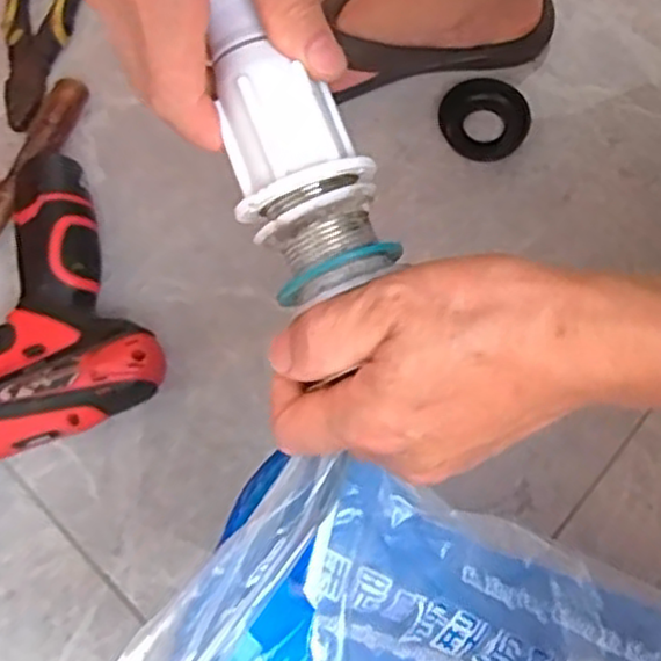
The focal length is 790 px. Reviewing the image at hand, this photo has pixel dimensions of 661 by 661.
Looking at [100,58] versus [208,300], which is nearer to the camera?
[208,300]

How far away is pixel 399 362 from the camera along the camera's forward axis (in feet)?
0.862

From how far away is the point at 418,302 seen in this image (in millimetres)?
264

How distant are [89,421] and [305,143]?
0.297 meters

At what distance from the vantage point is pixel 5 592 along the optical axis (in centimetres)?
54.2

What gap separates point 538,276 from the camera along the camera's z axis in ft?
0.846

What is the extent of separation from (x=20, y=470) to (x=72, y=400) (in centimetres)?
6.9

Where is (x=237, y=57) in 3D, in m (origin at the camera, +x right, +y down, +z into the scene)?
(-0.036, -0.106, 0.305)

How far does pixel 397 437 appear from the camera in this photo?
0.275 m

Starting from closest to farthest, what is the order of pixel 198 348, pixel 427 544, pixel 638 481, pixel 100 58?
pixel 427 544 → pixel 638 481 → pixel 198 348 → pixel 100 58

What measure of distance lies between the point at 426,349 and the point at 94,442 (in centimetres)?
35.7

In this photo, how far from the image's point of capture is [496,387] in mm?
264

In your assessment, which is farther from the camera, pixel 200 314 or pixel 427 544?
pixel 200 314

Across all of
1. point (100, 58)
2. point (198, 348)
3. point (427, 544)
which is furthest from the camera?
point (100, 58)

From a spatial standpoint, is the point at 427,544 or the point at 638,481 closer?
the point at 427,544

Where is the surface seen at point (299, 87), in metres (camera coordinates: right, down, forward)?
(-0.012, -0.094, 0.303)

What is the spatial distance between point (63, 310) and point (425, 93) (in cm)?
30.5

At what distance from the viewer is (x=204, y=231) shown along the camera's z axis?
0.601 meters

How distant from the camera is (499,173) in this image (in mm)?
582

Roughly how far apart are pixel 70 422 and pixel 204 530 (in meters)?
0.106

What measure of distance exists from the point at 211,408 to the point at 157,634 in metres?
0.275

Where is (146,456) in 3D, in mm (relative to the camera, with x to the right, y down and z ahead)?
(-115, 77, 554)

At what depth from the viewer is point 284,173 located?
296 millimetres
